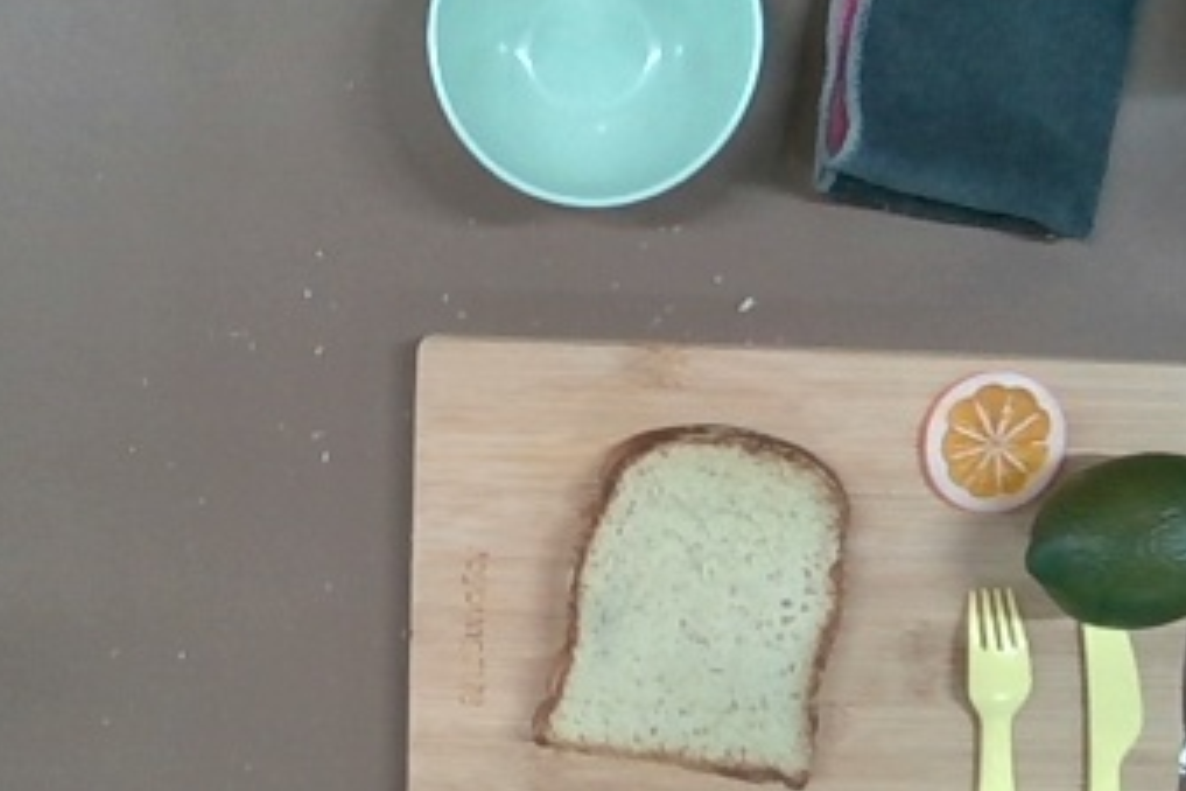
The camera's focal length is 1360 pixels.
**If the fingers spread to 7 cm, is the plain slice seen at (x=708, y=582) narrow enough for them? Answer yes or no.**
No.

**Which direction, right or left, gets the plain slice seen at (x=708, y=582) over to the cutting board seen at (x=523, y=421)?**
left

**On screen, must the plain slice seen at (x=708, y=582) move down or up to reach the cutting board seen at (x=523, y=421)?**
up

